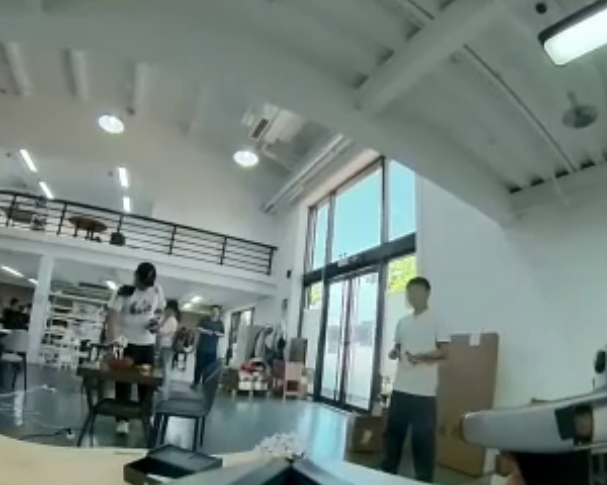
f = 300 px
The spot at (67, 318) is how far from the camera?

5.00m

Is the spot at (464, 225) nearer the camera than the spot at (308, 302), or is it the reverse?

the spot at (464, 225)

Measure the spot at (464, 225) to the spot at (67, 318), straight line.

6.90m

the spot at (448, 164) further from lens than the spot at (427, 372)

yes

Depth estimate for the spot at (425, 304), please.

2.15m

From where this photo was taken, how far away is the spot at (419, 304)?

2.14m

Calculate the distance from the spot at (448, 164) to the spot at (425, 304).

1.05m

